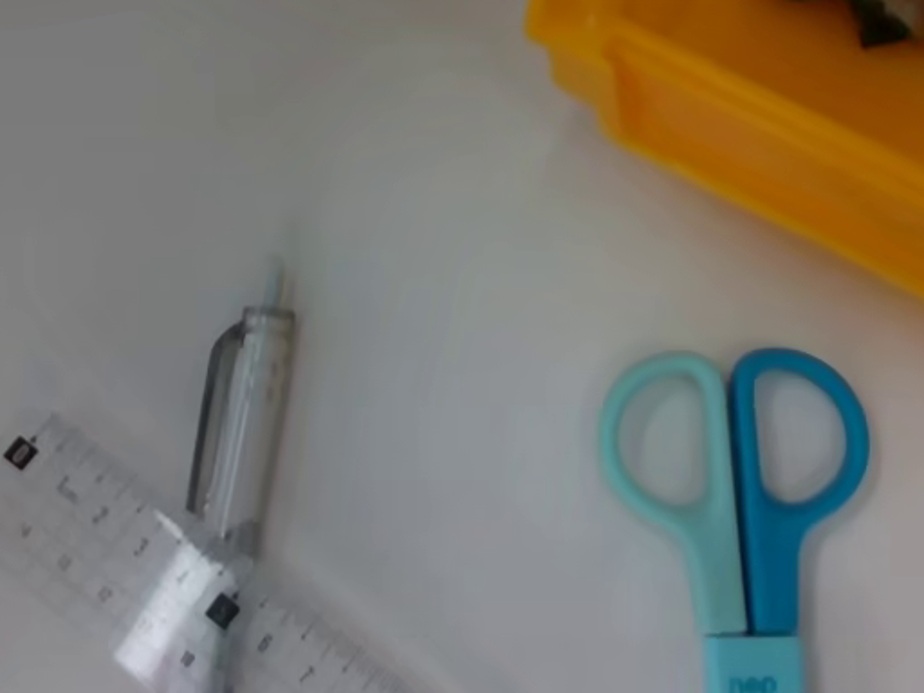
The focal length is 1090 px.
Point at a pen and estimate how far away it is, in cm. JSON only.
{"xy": [242, 412], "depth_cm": 22.4}
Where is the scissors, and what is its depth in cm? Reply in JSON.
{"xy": [739, 459], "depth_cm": 21.8}
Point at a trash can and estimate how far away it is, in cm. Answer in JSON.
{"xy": [775, 98], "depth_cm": 17.6}
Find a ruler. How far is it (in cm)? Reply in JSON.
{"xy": [145, 594], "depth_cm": 21.7}
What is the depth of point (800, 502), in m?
0.217
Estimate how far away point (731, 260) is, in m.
0.231
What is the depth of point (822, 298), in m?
0.228
